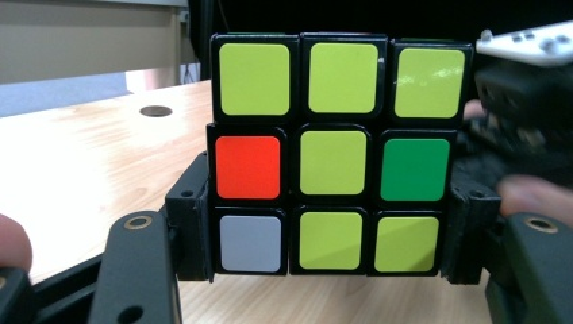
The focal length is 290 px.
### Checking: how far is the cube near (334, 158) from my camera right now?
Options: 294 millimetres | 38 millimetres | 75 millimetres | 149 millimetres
75 millimetres

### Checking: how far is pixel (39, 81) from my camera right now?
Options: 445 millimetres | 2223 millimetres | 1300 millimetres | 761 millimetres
1300 millimetres

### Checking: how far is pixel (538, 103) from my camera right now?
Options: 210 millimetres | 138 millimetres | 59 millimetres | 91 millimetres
138 millimetres

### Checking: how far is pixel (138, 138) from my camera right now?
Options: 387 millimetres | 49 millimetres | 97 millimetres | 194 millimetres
387 millimetres

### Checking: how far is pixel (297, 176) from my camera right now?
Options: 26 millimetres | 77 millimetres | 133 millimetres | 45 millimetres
77 millimetres

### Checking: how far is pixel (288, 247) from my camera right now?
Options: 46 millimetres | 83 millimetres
83 millimetres

